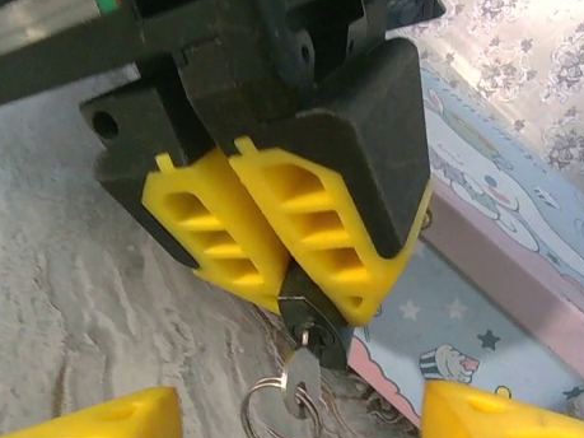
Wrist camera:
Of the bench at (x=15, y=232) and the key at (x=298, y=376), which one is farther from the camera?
bench

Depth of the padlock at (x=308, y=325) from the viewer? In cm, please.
12

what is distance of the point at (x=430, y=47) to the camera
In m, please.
0.61

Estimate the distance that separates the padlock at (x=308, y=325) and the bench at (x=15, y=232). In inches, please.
4

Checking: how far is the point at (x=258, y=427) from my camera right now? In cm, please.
16

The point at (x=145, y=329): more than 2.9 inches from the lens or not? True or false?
true

